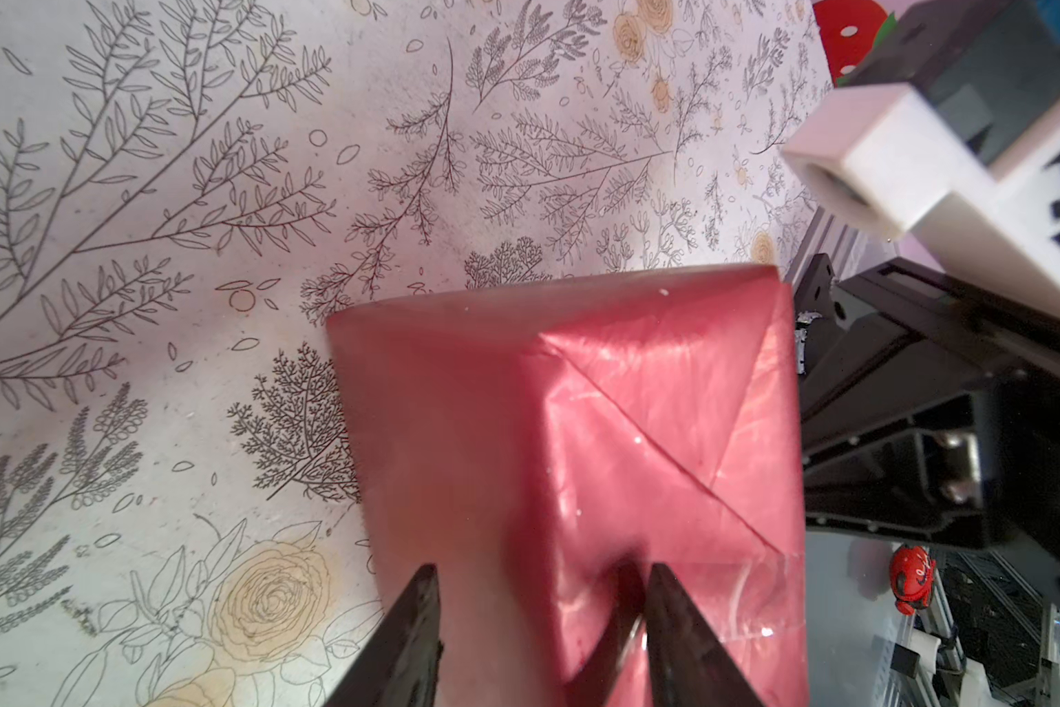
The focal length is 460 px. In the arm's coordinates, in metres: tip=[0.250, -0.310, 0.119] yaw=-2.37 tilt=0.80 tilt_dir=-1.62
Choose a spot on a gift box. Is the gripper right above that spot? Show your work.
Gift box: at (575, 419)
Where the gripper would land: (540, 592)
Gap right in the picture ≈ -0.006 m, after correcting for the viewing angle (in raw pixels, the point is right of the landing spot)
Gap up in the picture ≈ 0.035 m
Picture right, in the arm's axes = (cos(yaw), sin(yaw)) = (cos(-2.37), sin(-2.37)) = (-0.717, -0.697)
Picture up, in the arm's axes = (-sin(yaw), cos(yaw)) = (0.697, -0.717)
Move = gap right × picture right + gap up × picture up = -0.006 × (-0.717, -0.697) + 0.035 × (0.697, -0.717) = (0.029, -0.021) m
New position = tip + move = (0.250, -0.310) + (0.029, -0.021) = (0.279, -0.331) m
Distance to move = √(0.029² + (-0.021)²) = 0.036 m
Lined up (within 0.02 m)? 0.036 ≥ 0.02, so no
